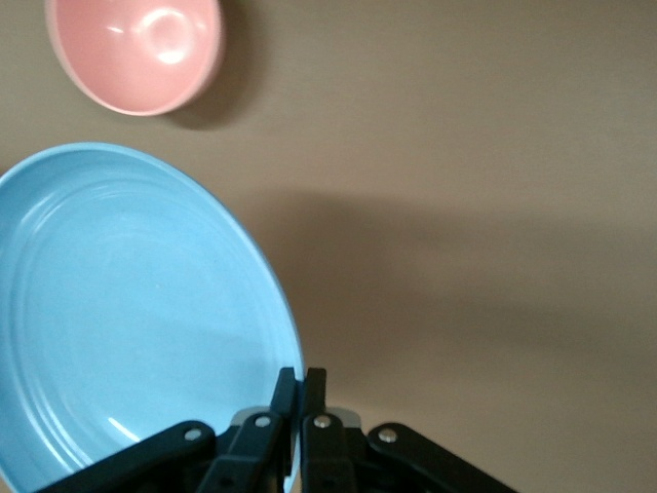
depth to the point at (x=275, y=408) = 12.8 cm
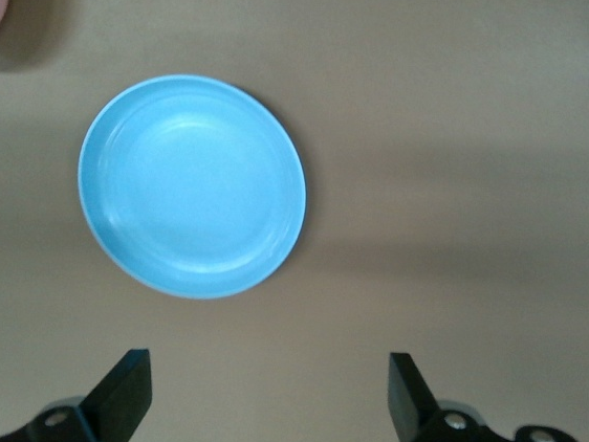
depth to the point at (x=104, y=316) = 42.8 cm
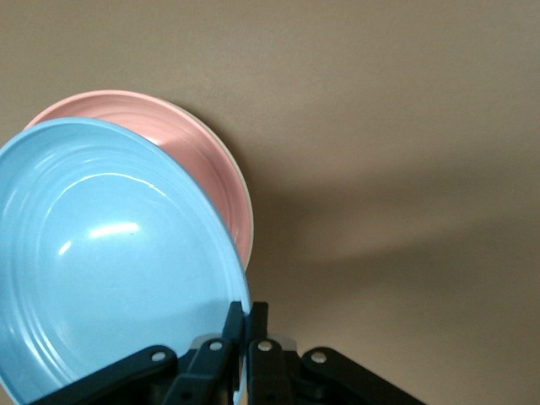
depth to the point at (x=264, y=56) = 25.0 cm
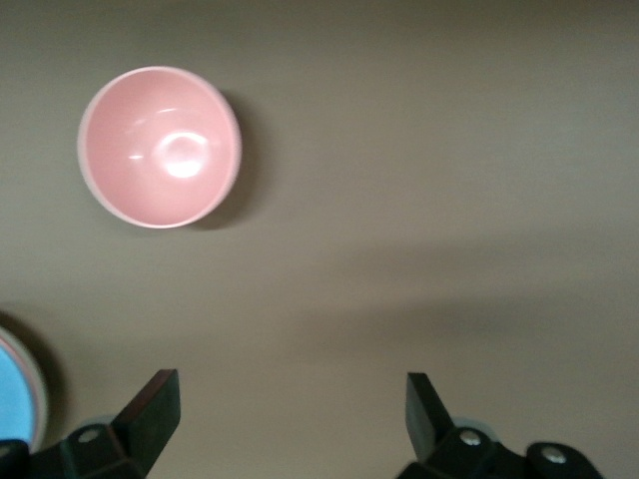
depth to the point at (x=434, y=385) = 39.5 cm
